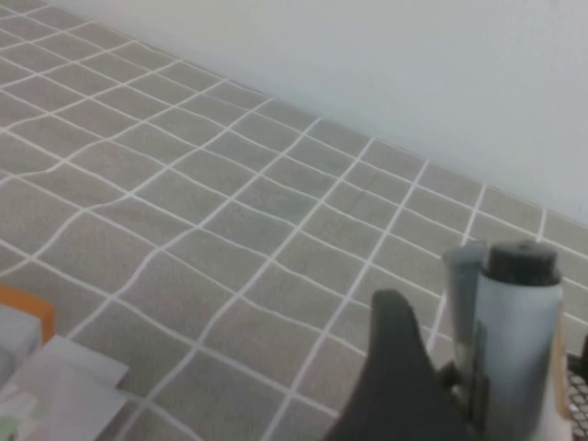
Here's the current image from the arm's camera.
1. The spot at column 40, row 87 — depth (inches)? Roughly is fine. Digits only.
15
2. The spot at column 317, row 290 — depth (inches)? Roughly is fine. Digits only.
12
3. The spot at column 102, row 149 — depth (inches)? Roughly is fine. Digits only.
14
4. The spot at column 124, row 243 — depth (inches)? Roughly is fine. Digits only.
11
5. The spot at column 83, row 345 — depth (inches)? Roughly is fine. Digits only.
9
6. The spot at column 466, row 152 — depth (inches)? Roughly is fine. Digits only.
18
